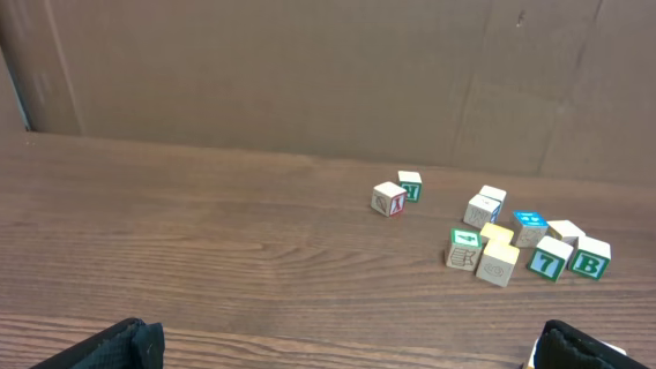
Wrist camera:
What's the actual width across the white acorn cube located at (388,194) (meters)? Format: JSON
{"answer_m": 0.042}
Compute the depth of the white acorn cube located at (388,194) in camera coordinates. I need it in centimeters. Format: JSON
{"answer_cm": 46.0}
